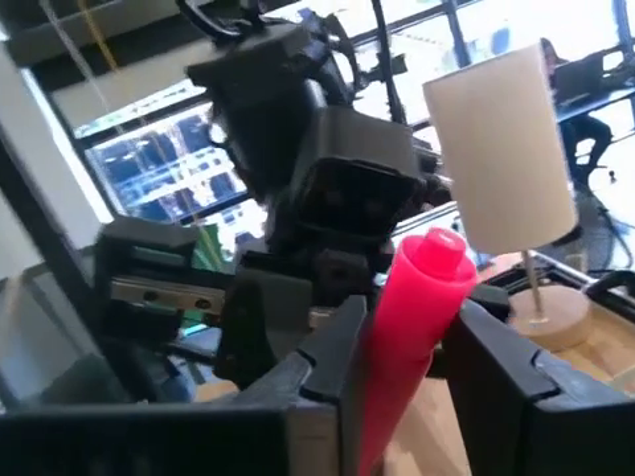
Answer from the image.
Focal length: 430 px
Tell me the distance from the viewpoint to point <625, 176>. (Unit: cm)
319.0
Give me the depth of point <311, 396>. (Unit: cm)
6.0
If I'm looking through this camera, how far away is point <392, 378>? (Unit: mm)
96
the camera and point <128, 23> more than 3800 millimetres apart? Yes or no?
no
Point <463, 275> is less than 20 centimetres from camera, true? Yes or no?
yes
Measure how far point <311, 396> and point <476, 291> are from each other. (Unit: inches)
6.6
